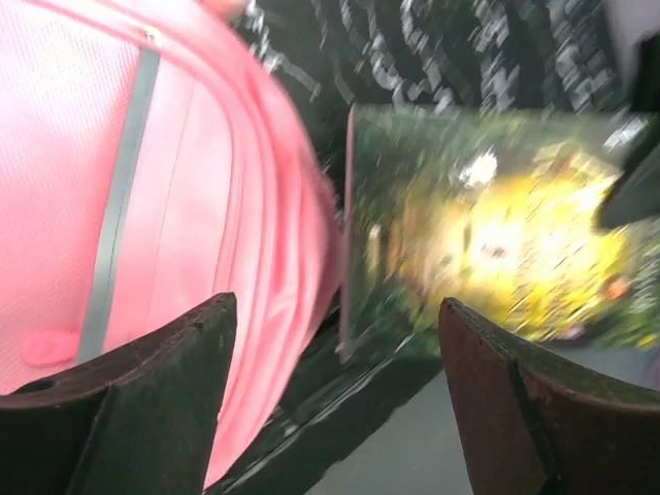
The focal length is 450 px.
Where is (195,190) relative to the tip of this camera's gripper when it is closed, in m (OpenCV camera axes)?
(-0.069, -0.048, 0.075)

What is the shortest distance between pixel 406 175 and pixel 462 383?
16.1cm

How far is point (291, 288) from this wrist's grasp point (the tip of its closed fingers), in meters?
0.122

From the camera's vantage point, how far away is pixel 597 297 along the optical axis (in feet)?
0.919

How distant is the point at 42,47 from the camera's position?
7.72 inches

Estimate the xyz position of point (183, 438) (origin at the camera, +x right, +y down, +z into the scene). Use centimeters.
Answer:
(-3.3, 4.3, 10.1)

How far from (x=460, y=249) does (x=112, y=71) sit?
0.678ft

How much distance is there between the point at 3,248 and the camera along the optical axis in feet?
0.611

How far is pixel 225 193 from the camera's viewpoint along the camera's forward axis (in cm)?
23.2

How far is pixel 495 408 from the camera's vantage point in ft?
0.303

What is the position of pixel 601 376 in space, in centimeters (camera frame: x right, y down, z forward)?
(5.1, 2.4, 8.2)

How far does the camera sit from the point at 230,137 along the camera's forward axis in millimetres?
236

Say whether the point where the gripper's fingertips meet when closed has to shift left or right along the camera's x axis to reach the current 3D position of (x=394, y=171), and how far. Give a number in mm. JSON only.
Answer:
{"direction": "right", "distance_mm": 36}

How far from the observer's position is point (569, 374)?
0.264 ft

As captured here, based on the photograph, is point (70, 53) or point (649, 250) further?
point (649, 250)

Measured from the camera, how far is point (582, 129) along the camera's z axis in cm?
26.3

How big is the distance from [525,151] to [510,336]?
0.189 meters

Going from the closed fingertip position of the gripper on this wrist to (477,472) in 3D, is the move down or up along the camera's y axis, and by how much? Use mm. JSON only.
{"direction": "down", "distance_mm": 35}

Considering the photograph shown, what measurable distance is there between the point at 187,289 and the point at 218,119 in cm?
8.9

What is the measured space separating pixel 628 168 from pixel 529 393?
25.2cm

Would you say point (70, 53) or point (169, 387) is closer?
point (169, 387)

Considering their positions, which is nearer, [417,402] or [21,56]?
[21,56]

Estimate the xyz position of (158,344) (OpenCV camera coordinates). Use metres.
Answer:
(-0.037, 0.021, 0.097)

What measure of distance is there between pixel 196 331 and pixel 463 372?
69 mm

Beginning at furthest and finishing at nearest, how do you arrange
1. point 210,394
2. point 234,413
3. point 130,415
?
point 234,413 → point 210,394 → point 130,415

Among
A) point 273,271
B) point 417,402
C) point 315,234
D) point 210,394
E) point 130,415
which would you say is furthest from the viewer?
point 417,402

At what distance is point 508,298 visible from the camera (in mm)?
275
